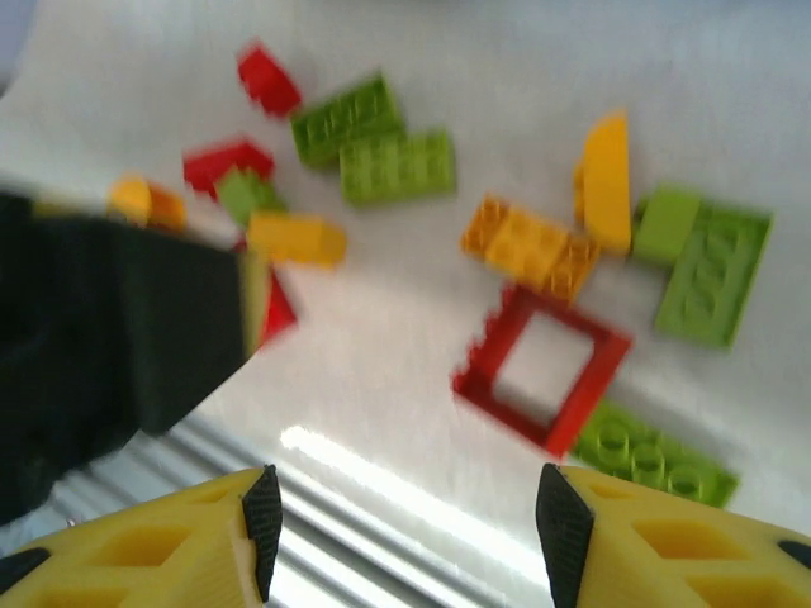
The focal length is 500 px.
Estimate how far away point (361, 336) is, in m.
0.29
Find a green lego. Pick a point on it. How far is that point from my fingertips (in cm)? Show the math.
Where the fingertips would meet: pixel (407, 493), depth ~ 9.3 cm
Green lego: pixel (361, 110), depth ~ 28.8 cm
Forward = object depth - fingertip depth = 28.8 - 9.3 = 19.5 cm
Right of the fingertips ~ -2.3 cm
Down from the fingertips ~ -14.8 cm
Straight-line distance = sqrt(forward**2 + right**2 + down**2) = sqrt(19.5**2 + (-2.3)**2 + (-14.8)**2) = 24.6 cm
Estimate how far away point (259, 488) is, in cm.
8.1
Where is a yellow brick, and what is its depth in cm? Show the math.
Location: (280, 237)
Edge pixels: (246, 235), (346, 242)
Size in pixels = sqrt((346 - 246)**2 + (242 - 235)**2) = 100 px
True size ~ 5.7 cm
Depth = focal length * true size / size in pixels = 500 * 5.7 / 100 = 28.5 cm
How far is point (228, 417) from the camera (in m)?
0.31
